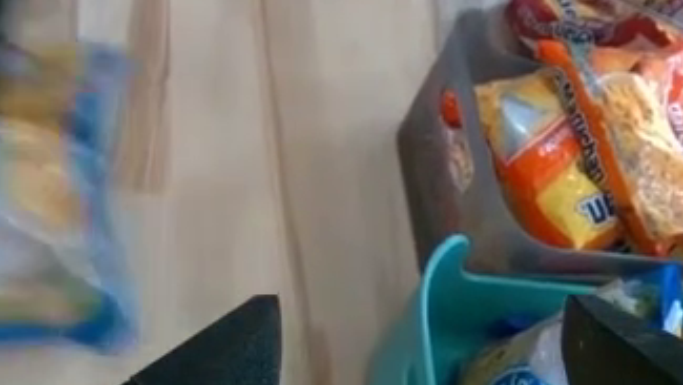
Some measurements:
The estimated depth of the spot at pixel (333, 135) from the camera is 0.372 m.
The spot at pixel (341, 85) lies at roughly 0.396 m from the camera.
Comparing how far the spot at pixel (541, 270) and the spot at pixel (148, 17) are from the camera, the nearer is the spot at pixel (541, 270).
The spot at pixel (330, 308) lies at roughly 0.316 m from the camera.
The camera is separated from the spot at pixel (562, 251) by 0.279 m.
The camera is separated from the spot at pixel (417, 295) by 0.245 m.
distance from the spot at pixel (148, 17) to the spot at pixel (333, 135) is roughly 0.113 m
